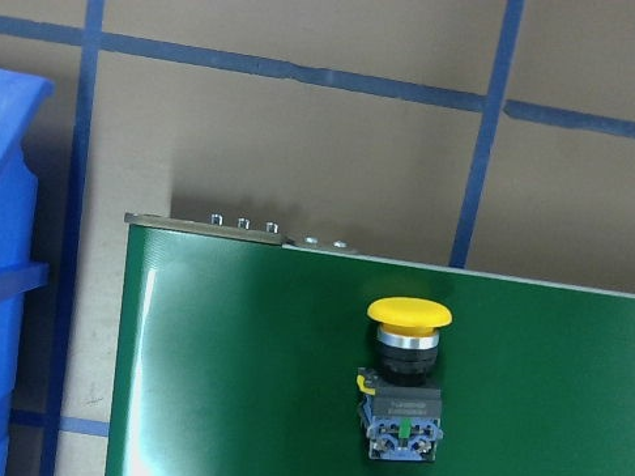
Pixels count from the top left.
Based on the photo, the length of the yellow-capped button @ x=403, y=314 is estimated at 0.04 m.
